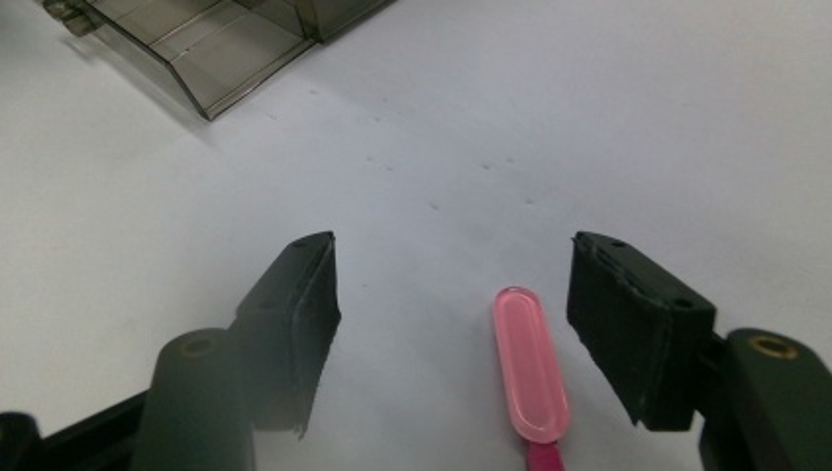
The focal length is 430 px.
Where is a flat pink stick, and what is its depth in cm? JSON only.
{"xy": [530, 373], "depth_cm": 11.6}
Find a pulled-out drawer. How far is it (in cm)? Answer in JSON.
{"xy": [210, 53], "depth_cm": 22.0}
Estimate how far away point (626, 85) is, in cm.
18.6
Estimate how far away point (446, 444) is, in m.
0.115
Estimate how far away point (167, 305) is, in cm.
14.4
